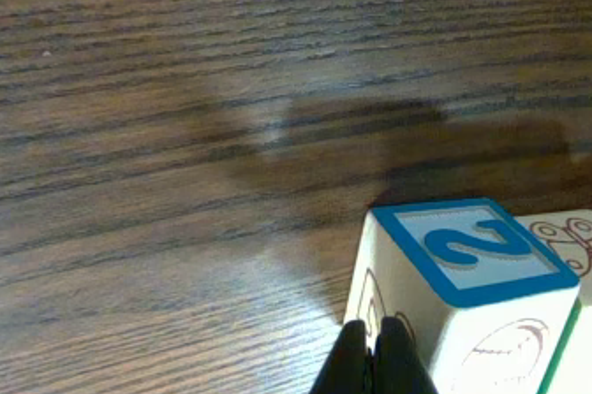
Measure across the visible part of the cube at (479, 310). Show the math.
Real size ≈ 4.2 cm
Edges: (366, 218), (546, 366)
Size in pixels = √((546 - 366)² + (366 - 218)²) = 233 px
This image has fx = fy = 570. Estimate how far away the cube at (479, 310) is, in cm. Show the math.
Distance from the camera = focal length · real size / size in pixels = 570 · 4.2 / 233 = 10.3 cm
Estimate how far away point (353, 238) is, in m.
0.112
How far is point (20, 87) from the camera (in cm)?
7.6
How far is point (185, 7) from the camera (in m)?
0.081
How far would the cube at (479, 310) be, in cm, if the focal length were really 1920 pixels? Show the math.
Distance from the camera = focal length · real size / size in pixels = 1920 · 4.2 / 233 = 34.6 cm
